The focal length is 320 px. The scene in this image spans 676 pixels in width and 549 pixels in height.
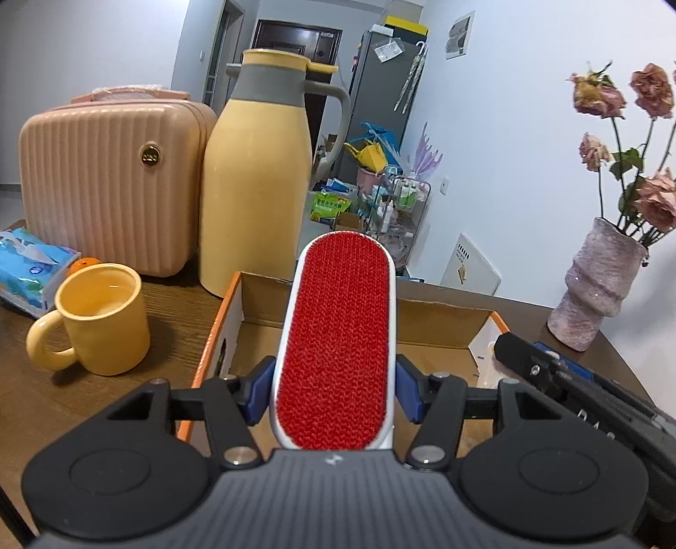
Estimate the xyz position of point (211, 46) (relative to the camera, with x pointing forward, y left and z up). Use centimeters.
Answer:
(242.6, 124.6, 228.5)

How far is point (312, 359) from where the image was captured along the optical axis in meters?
0.132

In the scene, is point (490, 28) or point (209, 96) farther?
point (209, 96)

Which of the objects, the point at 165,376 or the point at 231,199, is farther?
the point at 231,199

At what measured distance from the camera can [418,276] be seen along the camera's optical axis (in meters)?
1.925

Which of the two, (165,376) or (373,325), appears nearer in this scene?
(373,325)

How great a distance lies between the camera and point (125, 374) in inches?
10.38

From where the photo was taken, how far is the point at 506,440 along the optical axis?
5.8 cm

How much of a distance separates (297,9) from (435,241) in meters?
3.947

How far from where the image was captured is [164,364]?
29.1 centimetres

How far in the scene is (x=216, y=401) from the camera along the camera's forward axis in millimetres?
83

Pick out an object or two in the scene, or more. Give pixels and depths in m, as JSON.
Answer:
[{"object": "peach vanity case", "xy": [110, 185], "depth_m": 0.316}, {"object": "red-faced lint brush", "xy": [337, 340], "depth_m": 0.139}, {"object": "open cardboard box", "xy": [440, 340], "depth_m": 0.410}, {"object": "yellow mug", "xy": [101, 318], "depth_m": 0.223}, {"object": "yellow thermos jug", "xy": [257, 176], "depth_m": 0.342}, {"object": "wooden table", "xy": [79, 404], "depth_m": 0.212}]

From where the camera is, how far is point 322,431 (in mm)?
112

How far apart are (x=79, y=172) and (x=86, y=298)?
0.172 m

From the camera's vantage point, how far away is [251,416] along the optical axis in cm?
9.6

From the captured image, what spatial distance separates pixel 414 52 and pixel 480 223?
202.8 cm

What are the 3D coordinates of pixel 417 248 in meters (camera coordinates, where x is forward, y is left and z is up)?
(2.044, -0.514, 0.173)

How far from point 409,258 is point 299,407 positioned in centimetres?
210.4
